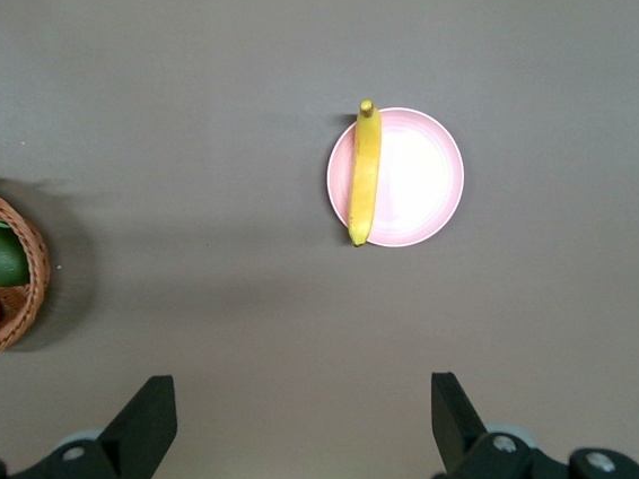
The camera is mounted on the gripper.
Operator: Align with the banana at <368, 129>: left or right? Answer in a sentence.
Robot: Relative to my fingers, the banana at <368, 129> is on my right.
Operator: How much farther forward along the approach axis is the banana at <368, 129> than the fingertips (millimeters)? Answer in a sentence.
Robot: The axial distance from the jaws to the banana at <368, 129> is 422 mm.
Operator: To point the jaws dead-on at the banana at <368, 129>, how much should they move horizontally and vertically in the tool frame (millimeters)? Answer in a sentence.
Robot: To line the gripper up with the banana at <368, 129> in its own frame, it should move 62 mm to the right and 132 mm up.
